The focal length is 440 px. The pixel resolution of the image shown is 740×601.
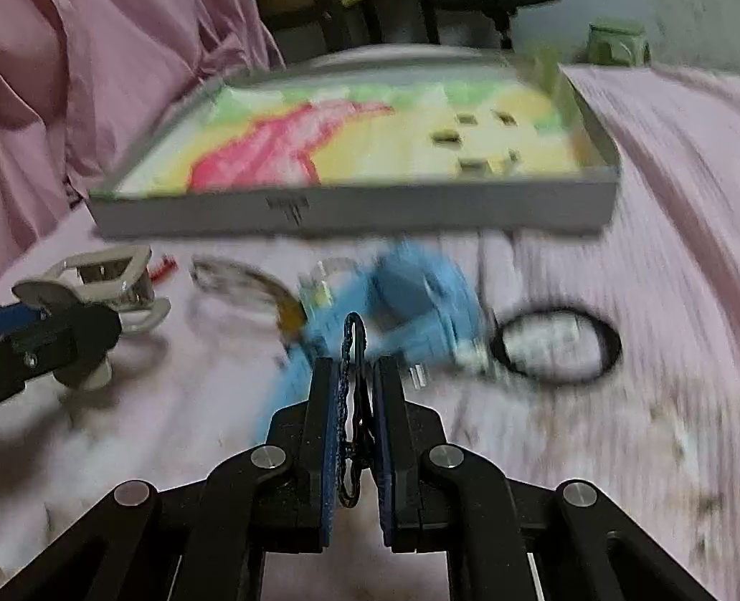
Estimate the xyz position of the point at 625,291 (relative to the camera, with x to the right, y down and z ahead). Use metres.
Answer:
(0.121, -0.002, 0.184)

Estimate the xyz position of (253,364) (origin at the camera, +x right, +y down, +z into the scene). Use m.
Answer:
(-0.050, 0.028, 0.186)

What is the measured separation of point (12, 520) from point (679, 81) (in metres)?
0.653

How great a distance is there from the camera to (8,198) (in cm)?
41.1

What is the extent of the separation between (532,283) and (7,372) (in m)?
0.216

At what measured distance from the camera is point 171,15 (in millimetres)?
703

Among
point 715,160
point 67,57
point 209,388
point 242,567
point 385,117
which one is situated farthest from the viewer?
point 67,57

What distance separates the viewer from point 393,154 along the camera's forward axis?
0.299 metres

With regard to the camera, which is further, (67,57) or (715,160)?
(67,57)

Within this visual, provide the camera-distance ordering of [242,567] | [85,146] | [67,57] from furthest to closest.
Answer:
[85,146] → [67,57] → [242,567]

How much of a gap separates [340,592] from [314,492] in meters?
0.066

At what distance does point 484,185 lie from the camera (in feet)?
0.679

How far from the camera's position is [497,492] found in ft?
0.224

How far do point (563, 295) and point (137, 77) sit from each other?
862mm

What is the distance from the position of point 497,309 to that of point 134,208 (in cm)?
22.8

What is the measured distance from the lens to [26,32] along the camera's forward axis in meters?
0.386

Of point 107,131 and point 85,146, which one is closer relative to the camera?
point 85,146

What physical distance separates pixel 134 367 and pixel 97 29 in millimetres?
798

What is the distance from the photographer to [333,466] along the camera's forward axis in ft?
0.262

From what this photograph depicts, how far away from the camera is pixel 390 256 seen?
7.33 inches

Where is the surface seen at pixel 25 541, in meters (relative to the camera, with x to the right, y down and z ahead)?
(-0.124, 0.095, 0.107)

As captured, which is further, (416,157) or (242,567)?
(416,157)

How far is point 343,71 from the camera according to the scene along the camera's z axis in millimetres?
407
